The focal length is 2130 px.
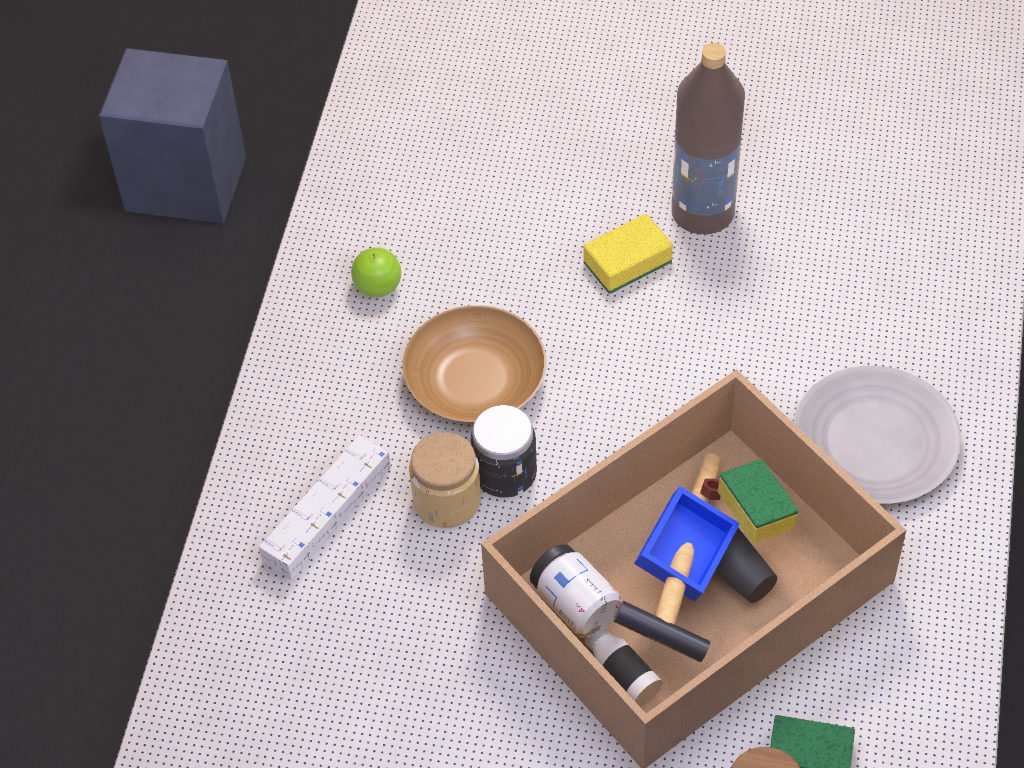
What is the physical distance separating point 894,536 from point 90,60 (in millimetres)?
2282

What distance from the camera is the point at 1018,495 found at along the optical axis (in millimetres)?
3555

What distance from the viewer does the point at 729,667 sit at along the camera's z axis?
2420mm

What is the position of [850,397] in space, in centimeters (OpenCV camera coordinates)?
(43.7, 1.7, 274.7)

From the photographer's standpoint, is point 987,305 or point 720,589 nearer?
point 720,589

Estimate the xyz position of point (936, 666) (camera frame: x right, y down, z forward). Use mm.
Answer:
(504, 336, 2529)

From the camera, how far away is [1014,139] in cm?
300.4

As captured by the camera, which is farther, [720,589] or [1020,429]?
[1020,429]

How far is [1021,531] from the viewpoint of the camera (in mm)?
3515

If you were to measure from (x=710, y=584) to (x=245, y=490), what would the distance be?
59.9 centimetres

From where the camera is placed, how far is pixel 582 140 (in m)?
3.026

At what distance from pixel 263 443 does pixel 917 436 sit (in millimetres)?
837

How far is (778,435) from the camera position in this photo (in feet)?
8.607

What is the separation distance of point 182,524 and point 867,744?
147.2 cm

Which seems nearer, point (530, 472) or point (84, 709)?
point (530, 472)

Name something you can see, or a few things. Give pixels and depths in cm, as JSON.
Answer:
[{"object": "bottle", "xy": [707, 144], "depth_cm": 277.0}]

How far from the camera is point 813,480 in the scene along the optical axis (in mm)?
2611

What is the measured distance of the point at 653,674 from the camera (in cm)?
248.8
